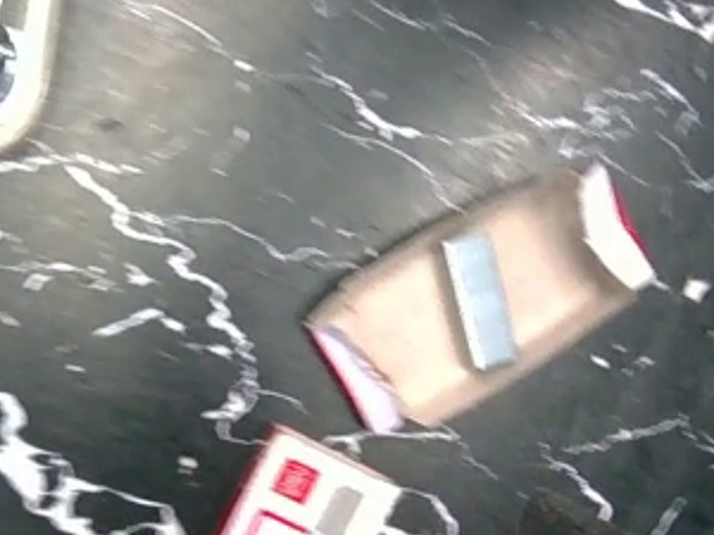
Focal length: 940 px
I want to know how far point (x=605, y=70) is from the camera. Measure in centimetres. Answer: 27.0cm.
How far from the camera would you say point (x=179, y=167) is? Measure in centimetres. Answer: 24.6cm.
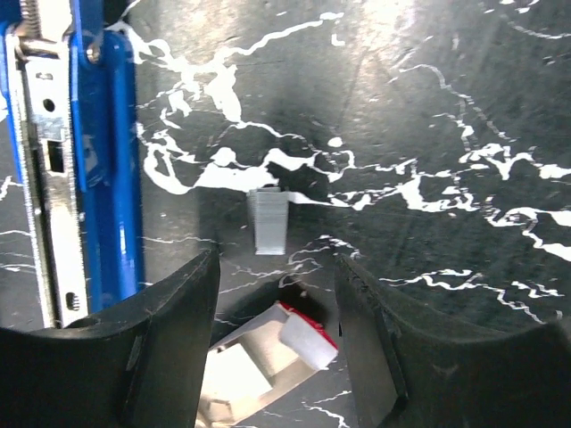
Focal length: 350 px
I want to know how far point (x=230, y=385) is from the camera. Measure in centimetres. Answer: 17.9cm.
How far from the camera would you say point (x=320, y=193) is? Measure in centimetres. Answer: 14.4cm.
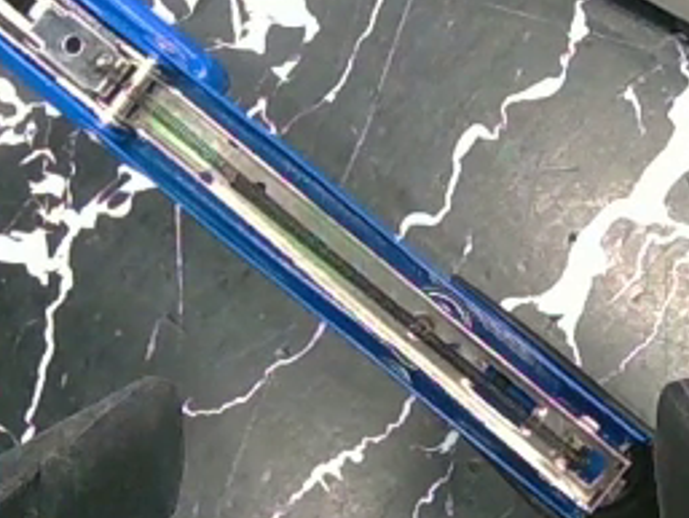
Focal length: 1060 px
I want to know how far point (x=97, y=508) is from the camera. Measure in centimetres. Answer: 11.9cm.
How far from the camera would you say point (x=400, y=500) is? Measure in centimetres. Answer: 23.8cm.
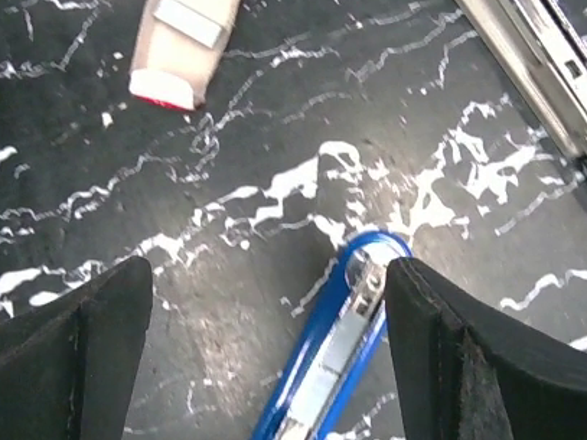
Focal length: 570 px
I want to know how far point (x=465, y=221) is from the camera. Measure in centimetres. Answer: 28.6cm.
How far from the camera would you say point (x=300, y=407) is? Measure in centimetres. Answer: 26.4cm.
